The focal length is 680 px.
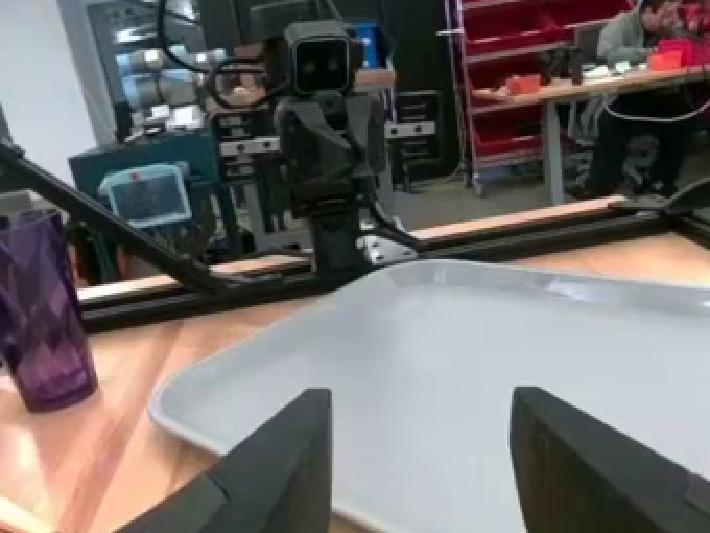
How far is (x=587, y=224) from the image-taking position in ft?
2.557

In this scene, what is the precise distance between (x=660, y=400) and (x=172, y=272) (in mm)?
488

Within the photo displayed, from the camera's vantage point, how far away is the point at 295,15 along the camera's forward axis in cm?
57.3

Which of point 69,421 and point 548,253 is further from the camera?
point 548,253

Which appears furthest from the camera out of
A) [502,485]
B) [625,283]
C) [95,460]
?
[625,283]

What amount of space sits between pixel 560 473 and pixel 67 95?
5.310 m

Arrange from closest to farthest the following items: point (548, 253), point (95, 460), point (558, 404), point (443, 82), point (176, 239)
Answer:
point (558, 404) < point (95, 460) < point (548, 253) < point (176, 239) < point (443, 82)

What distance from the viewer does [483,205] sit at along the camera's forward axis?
386.5cm

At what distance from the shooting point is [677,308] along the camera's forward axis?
551mm

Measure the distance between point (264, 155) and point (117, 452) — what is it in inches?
10.07

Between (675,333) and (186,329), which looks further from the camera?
(186,329)

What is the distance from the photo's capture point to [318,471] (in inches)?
3.33

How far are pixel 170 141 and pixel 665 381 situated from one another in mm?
2464

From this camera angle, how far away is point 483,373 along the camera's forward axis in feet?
1.660

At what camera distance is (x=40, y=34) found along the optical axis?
184.87 inches

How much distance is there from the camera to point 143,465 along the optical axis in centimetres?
45.5

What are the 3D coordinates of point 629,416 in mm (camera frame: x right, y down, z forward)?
(173, 95, 420)

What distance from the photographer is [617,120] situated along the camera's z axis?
3495mm

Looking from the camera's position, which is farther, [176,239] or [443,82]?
[443,82]

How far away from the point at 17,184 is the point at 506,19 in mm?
4260

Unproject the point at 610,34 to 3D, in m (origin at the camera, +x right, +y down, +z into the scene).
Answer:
(1.315, -1.188, 3.515)

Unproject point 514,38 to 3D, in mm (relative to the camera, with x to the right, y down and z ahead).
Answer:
(1021, -1449, 4376)

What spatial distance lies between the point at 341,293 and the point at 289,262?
0.526 feet
